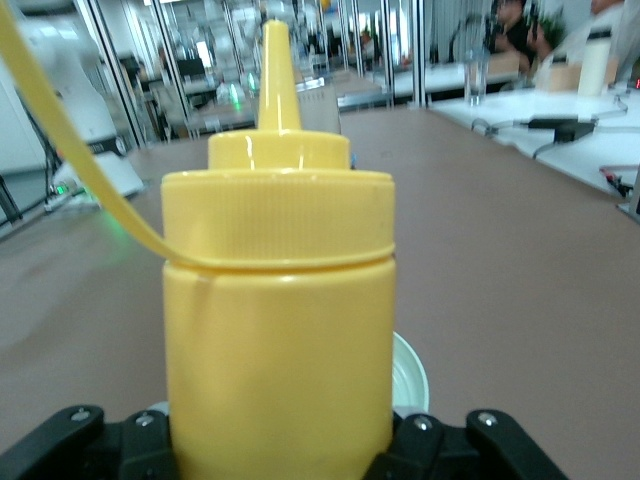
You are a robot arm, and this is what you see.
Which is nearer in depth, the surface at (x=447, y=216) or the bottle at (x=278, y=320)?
The bottle at (x=278, y=320) sits closer.
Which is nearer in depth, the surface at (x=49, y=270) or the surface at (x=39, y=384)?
The surface at (x=39, y=384) sits closer.
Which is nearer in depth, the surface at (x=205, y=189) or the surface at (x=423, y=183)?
The surface at (x=205, y=189) sits closer.
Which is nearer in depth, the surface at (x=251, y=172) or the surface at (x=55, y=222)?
The surface at (x=251, y=172) sits closer.
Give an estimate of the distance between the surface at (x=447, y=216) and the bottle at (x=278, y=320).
Best guess: 58.7 centimeters.
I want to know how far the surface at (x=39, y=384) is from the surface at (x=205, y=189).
Straight line: 45.1 centimeters.
